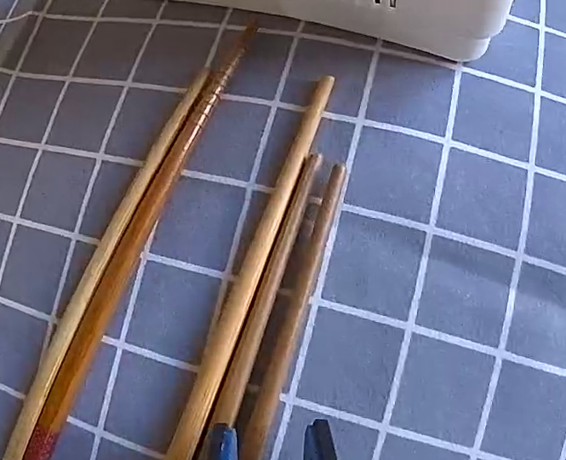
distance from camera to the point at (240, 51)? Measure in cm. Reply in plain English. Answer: The range from the camera to the point at (240, 51) is 16.4 cm.
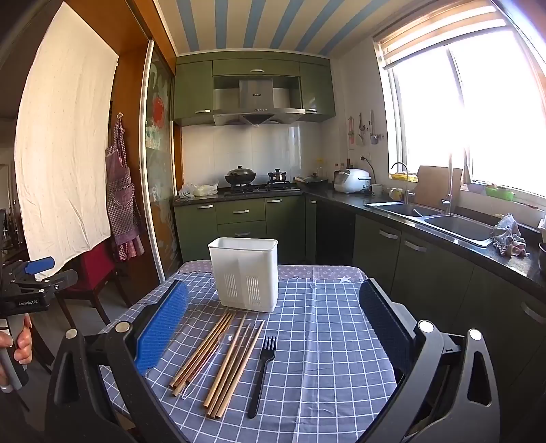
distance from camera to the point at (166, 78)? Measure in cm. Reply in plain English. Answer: The range from the camera to the point at (166, 78) is 146.5 cm.
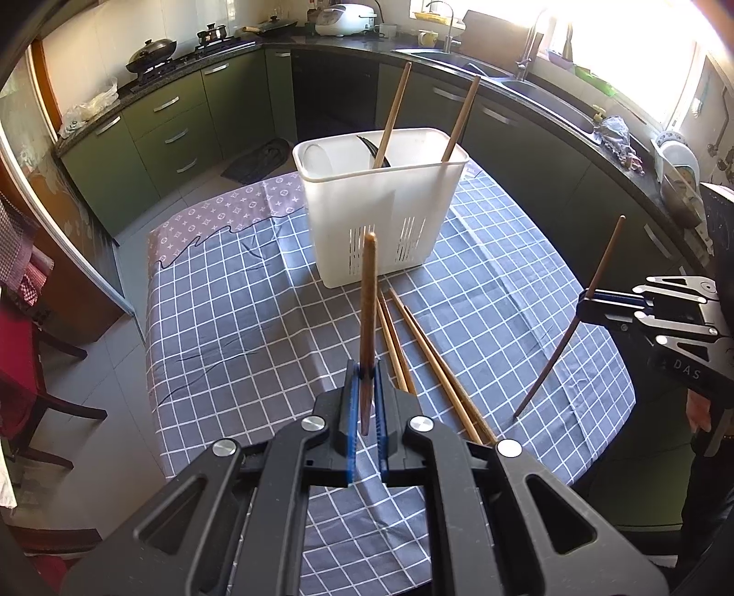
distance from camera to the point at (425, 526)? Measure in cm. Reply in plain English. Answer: The range from the camera to the point at (425, 526) is 20.0 cm.
